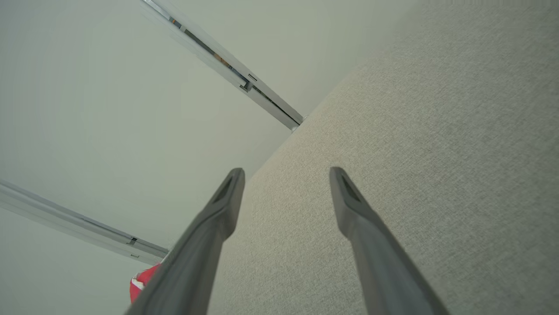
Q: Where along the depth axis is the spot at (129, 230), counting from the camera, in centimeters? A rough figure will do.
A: about 110 cm
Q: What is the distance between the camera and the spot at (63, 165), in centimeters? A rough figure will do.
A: about 88 cm
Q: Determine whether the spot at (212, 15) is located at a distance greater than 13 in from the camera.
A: yes
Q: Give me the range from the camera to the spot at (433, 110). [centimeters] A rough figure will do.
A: about 23 cm
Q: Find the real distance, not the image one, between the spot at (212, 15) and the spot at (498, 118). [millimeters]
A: about 755 mm
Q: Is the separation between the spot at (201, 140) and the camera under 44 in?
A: yes
